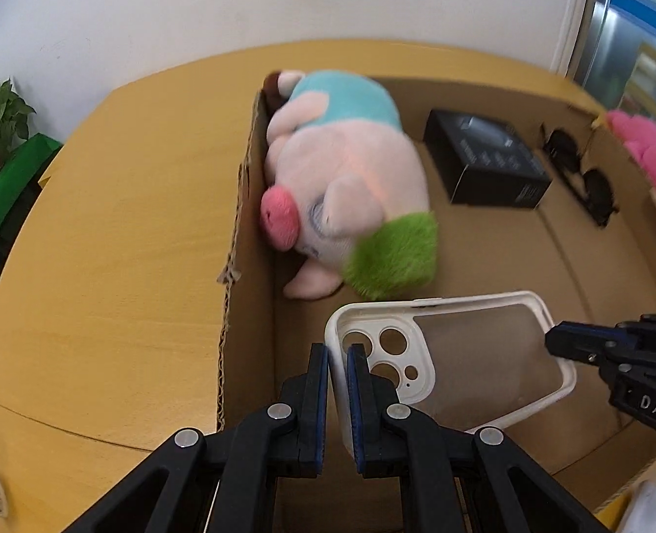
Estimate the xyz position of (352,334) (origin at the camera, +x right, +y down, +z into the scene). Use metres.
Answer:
(0.012, 0.033, 0.142)

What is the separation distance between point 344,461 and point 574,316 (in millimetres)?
214

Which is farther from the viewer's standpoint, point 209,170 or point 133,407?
point 209,170

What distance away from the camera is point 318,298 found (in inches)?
8.07

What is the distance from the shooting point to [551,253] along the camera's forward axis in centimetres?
22.1

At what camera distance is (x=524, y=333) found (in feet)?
0.538

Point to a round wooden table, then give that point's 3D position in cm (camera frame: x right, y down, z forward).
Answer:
(109,239), at (-22.9, -2.9, 25.4)

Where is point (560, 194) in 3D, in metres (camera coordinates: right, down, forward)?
(0.264, -0.085, 0.262)

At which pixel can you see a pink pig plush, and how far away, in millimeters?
[339, 171], 148 millimeters

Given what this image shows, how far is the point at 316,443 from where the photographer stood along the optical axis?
0.225 ft

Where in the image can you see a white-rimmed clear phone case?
[462, 356]

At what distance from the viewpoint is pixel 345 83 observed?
18.8 cm

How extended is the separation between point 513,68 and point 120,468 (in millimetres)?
997

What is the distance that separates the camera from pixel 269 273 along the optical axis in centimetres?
19.5

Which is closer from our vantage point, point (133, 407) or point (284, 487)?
point (284, 487)

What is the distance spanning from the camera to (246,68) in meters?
0.487

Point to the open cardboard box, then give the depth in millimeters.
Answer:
(512, 253), 221 millimeters

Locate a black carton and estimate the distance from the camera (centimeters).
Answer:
(487,161), 21.8 centimeters

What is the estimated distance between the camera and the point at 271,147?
0.630ft

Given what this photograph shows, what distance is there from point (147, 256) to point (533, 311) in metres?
0.314

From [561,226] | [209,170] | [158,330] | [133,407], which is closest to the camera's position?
[133,407]

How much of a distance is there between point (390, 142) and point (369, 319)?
0.102m
